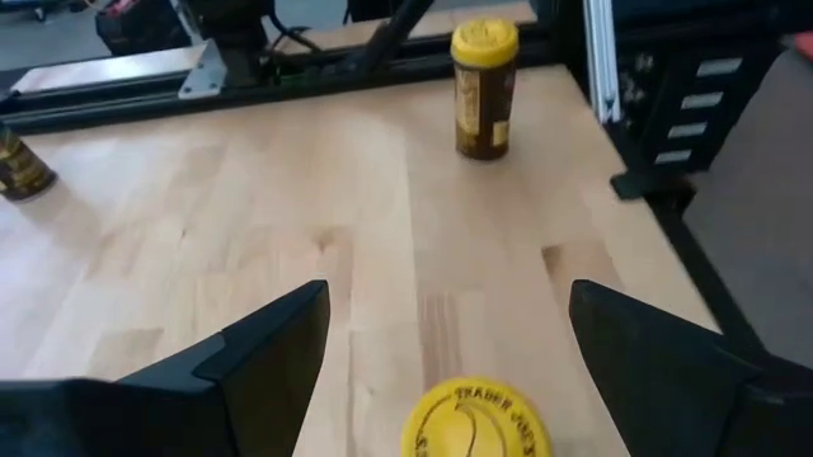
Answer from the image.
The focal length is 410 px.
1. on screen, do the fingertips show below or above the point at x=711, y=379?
above
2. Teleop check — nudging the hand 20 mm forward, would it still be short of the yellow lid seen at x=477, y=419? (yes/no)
no
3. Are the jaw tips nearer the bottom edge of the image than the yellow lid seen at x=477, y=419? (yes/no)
no
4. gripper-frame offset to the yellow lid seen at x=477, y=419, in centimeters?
1.2 cm to the right; 4.7 cm down; 0.8 cm forward
